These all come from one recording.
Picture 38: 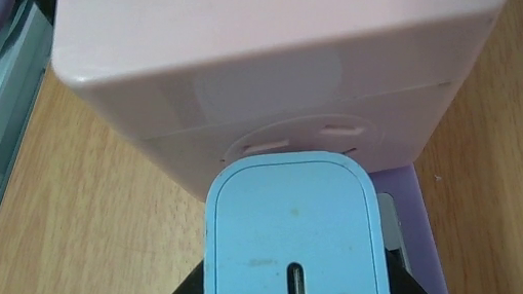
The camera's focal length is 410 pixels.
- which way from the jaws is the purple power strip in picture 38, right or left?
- right
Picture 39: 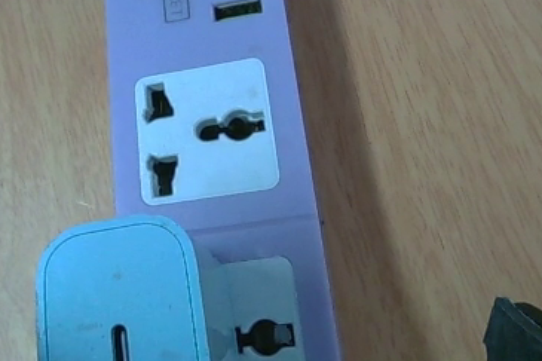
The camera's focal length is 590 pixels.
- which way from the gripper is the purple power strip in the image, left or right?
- left
